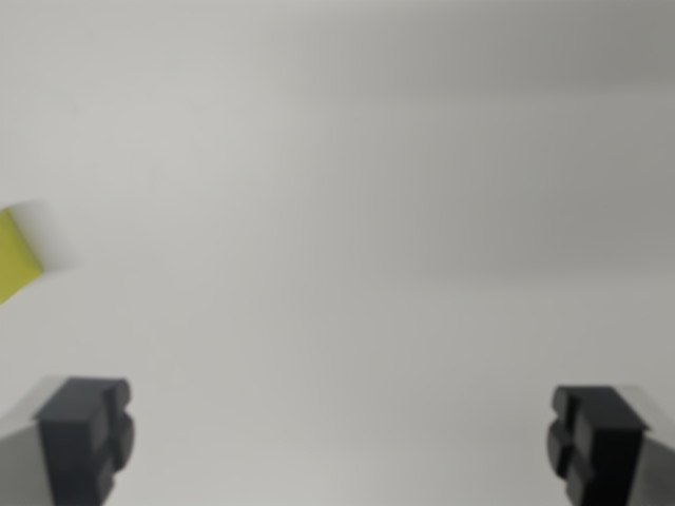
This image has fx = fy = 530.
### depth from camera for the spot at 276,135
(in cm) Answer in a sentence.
The distance from the camera to the spot at 276,135 is 35.4 centimeters.

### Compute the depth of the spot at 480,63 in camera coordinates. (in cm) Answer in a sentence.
The range from the camera to the spot at 480,63 is 33.5 centimeters.

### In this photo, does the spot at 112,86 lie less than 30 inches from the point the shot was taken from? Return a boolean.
true

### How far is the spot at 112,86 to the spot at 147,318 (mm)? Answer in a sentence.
Measured in 3D, the distance from the spot at 112,86 to the spot at 147,318 is 165 millimeters.

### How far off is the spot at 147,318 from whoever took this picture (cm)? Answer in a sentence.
The range from the camera to the spot at 147,318 is 40.1 centimeters.

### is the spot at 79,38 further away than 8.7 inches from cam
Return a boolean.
true

